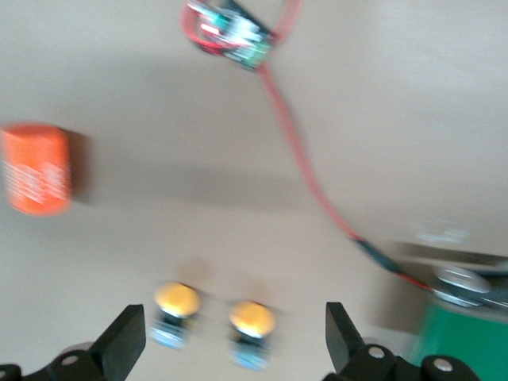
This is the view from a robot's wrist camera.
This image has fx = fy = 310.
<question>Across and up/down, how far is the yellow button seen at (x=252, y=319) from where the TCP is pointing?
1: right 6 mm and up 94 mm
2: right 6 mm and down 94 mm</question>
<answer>2</answer>
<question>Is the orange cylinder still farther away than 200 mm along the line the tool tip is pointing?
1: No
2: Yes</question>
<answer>1</answer>
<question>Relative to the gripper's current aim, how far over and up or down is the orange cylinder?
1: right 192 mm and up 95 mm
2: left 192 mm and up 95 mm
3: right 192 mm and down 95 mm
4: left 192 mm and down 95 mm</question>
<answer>2</answer>
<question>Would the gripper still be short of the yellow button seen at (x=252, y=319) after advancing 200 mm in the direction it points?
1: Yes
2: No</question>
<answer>2</answer>
